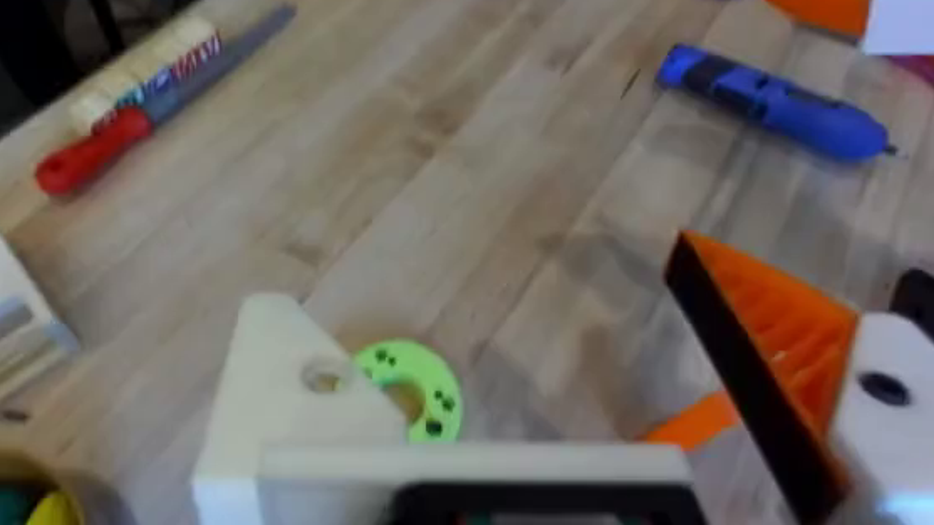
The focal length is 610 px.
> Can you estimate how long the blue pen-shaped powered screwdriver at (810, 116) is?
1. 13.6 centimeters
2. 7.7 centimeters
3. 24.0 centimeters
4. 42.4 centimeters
3. 24.0 centimeters
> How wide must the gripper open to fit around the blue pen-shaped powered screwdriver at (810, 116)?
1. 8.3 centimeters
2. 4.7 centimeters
2. 4.7 centimeters
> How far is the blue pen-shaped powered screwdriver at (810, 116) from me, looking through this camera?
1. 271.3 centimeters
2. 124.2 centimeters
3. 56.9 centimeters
3. 56.9 centimeters
